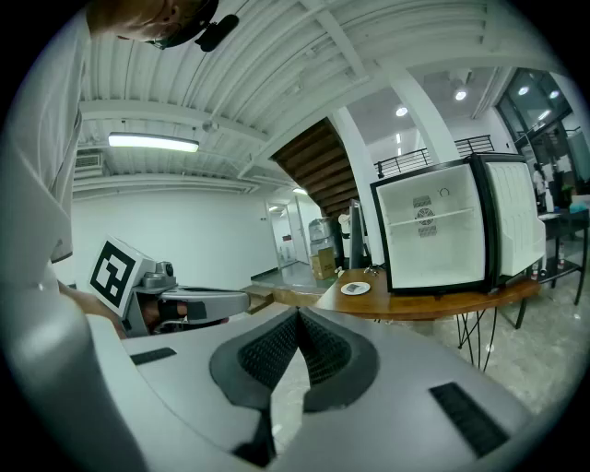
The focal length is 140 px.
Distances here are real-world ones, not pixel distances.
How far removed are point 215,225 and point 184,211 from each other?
34.21 inches

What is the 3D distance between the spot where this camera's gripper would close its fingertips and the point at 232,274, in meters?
4.03

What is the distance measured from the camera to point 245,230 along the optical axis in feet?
13.50

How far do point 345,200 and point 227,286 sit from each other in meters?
4.13

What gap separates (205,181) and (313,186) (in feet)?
9.37

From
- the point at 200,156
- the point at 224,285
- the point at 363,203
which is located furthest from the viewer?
the point at 224,285

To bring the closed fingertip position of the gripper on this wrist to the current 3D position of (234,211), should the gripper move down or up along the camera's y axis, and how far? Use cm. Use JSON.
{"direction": "up", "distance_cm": 93.0}

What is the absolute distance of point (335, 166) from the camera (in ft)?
9.84

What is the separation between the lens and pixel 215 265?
3.33m

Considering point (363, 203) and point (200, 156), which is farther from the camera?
point (200, 156)

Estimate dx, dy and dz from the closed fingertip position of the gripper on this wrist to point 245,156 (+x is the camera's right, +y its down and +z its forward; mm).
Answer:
(-1197, -2089, 2842)

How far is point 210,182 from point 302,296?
3.42m

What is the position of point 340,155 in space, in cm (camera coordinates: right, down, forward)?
(96.6, -185.1, 266.4)

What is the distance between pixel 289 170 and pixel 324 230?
1.78 metres

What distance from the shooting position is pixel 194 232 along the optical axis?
307.0 centimetres

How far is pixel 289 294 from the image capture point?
2.68 metres

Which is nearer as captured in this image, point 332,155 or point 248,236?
point 332,155

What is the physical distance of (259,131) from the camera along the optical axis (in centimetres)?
226.2

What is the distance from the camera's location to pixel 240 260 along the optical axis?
12.672ft

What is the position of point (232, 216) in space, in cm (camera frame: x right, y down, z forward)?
(-185.3, -72.9, 386.8)

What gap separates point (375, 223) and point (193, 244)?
3.85 m

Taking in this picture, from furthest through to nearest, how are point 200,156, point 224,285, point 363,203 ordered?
point 224,285 → point 200,156 → point 363,203

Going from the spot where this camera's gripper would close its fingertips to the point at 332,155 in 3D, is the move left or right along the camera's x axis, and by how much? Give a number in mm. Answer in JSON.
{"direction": "right", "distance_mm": 809}

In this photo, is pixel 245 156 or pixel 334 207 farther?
pixel 334 207

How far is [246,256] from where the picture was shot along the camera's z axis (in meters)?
4.02

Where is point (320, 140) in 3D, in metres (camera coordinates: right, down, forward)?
(0.520, -2.136, 2.573)

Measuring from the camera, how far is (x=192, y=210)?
3069mm
